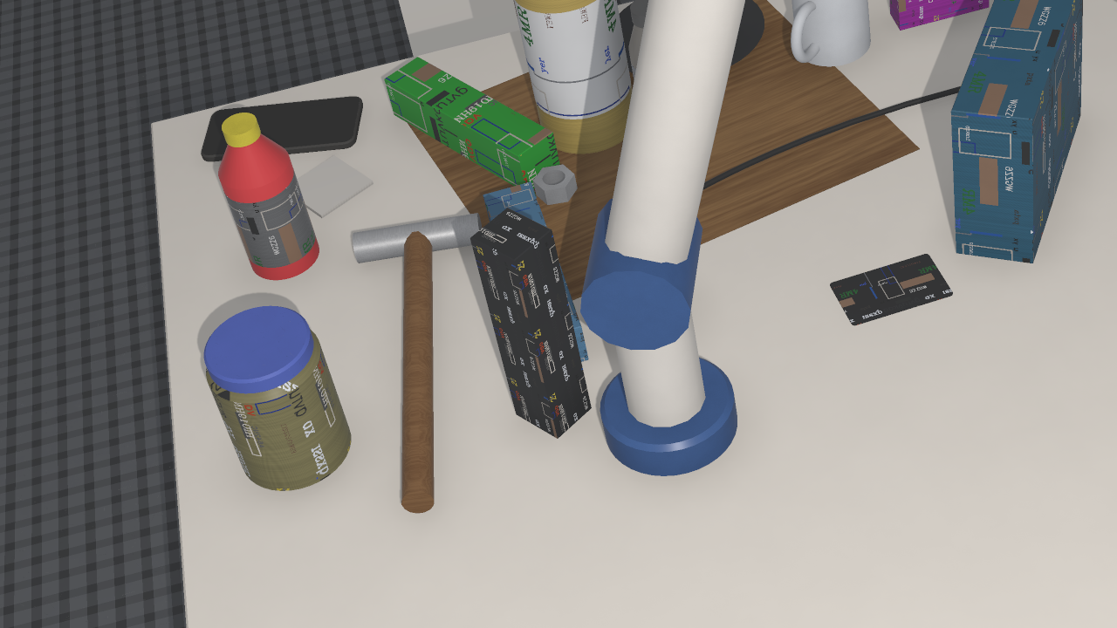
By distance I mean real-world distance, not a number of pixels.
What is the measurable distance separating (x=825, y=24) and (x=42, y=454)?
142.9 centimetres

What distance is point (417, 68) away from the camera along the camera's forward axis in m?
1.86

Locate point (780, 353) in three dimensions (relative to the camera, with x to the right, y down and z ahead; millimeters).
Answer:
(176, 31, 1577)

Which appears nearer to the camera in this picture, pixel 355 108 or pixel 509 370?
pixel 509 370

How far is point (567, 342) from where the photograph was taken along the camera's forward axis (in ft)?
4.95

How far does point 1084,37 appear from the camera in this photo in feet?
5.91

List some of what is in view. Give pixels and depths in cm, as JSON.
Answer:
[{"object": "tile", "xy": [332, 186], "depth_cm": 181.8}, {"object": "box", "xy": [531, 321], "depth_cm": 146.4}]

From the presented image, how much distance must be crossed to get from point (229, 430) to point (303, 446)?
0.195 ft

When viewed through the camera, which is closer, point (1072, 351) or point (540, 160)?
point (1072, 351)

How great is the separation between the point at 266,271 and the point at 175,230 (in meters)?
0.13

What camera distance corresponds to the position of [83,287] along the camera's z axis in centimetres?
300.6

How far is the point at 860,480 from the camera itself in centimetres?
147.0

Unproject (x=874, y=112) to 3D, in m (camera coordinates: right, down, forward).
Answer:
(0.280, -0.179, 1.764)

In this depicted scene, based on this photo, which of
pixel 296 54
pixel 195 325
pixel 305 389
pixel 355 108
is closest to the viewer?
pixel 305 389

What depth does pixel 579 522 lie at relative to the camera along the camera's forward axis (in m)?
1.49

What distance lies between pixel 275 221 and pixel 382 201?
0.431 ft

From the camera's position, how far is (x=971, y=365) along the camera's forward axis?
1535 mm

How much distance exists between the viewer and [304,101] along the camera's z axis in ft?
6.27
